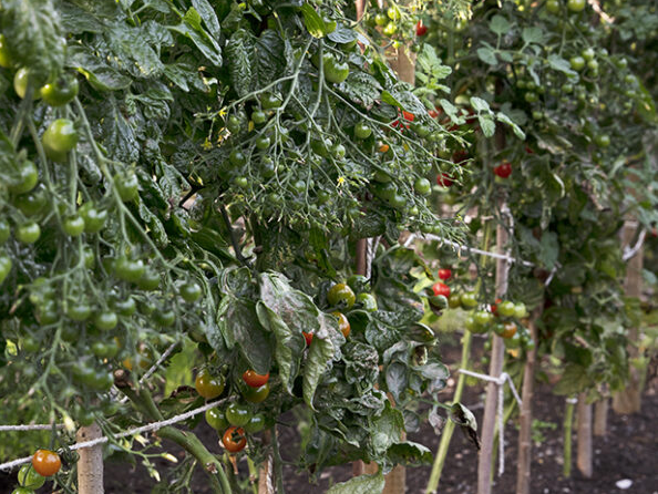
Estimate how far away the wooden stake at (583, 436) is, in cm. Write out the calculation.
Opposite edges: (584, 395), (584, 477)
Actual size ~ 26.5 cm
Apparent size = 477 - 395 = 82 px
Focal length ~ 930 px
Depth = focal length * actual size / apparent size = 930 * 26.5 / 82 = 300.5 cm
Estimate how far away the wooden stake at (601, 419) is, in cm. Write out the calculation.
Opposite edges: (602, 397), (599, 437)
Actual size ~ 14.7 cm
Apparent size = sqrt((602 - 599)**2 + (437 - 397)**2) = 40 px
Depth = focal length * actual size / apparent size = 930 * 14.7 / 40 = 341.8 cm
